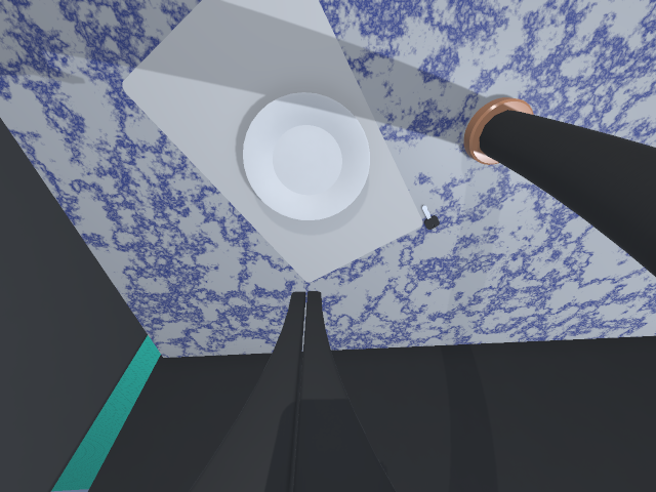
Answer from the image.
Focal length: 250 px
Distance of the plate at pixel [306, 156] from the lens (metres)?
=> 0.390 metres.
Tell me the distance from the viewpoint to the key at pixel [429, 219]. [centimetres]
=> 46.6 centimetres.
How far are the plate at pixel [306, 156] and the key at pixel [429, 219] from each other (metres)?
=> 0.249 metres.
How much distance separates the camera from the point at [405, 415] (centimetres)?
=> 56.6 centimetres.
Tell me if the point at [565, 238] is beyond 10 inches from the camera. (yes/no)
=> Yes.
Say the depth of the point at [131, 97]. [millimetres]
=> 339 millimetres.
